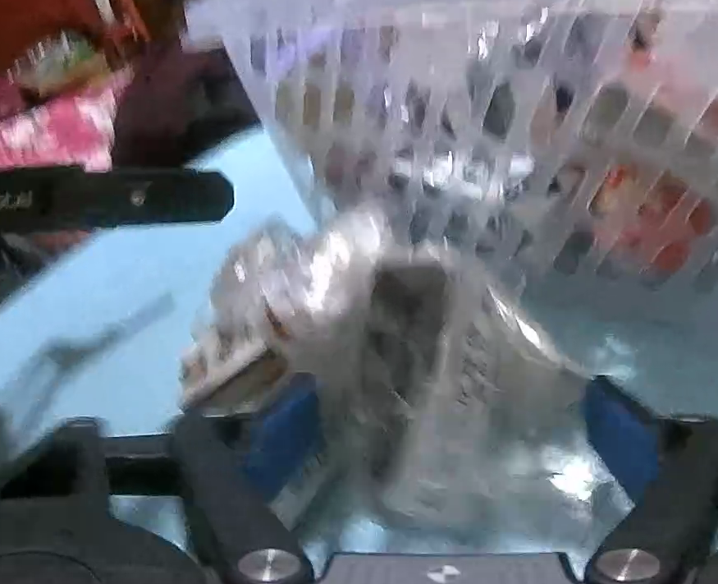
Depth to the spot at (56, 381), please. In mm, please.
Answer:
About 279 millimetres.
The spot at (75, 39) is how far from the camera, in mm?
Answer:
About 2684 millimetres.
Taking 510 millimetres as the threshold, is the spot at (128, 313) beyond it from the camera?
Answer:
No.
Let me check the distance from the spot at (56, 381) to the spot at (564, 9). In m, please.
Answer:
About 0.276 metres.
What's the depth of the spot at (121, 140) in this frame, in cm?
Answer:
About 119.4 centimetres.
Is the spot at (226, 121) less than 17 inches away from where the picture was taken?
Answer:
No.
